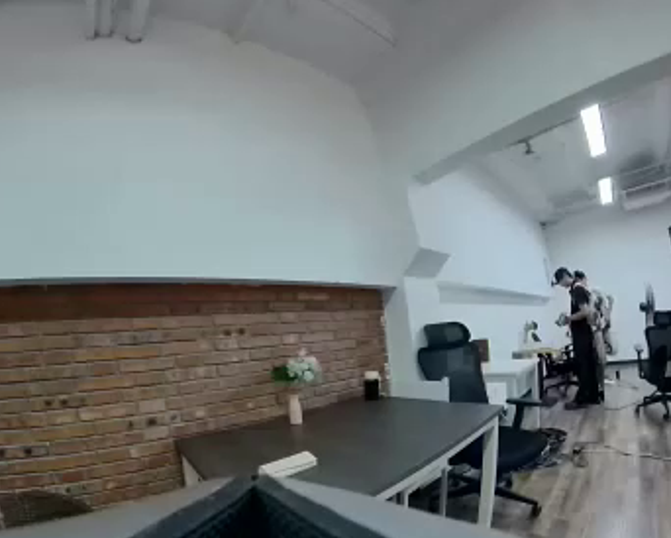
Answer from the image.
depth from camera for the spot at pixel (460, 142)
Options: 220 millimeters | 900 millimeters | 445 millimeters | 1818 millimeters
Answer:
1818 millimeters
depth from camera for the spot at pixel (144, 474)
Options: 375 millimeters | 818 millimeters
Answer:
818 millimeters
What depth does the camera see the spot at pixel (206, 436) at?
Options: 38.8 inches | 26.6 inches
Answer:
38.8 inches
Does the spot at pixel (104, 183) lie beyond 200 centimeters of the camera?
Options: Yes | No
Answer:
No
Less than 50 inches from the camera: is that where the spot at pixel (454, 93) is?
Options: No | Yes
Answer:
No
